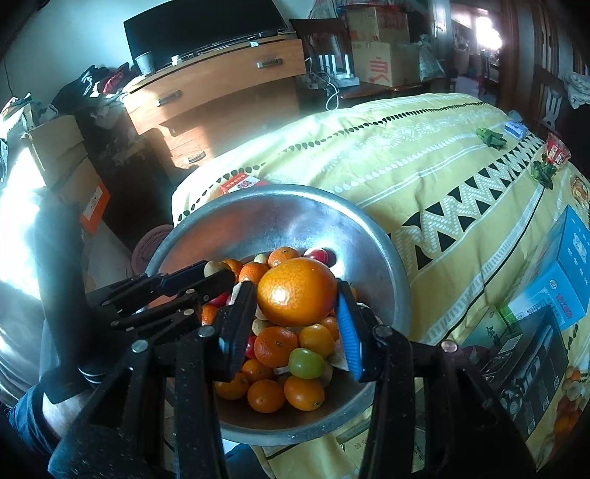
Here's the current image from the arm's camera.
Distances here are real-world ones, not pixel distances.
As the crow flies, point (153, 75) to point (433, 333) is 122 cm.
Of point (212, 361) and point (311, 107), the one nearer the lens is point (212, 361).
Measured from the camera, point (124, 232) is 98 cm away.
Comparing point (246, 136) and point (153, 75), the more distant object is point (246, 136).
